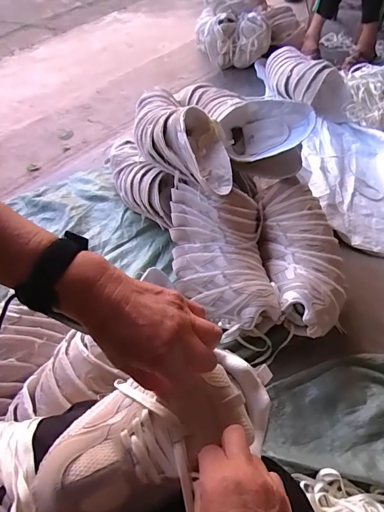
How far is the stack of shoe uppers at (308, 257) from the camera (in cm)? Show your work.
Edge pixels: (272, 183), (331, 329)
Real size ≈ 36.6 cm
Size in pixels = √((331 - 272)² + (329 - 183)²) = 157 px
Focal length ≈ 370 px
Distance = focal length · real size / size in pixels = 370 · 36.6 / 157 = 86.3 cm
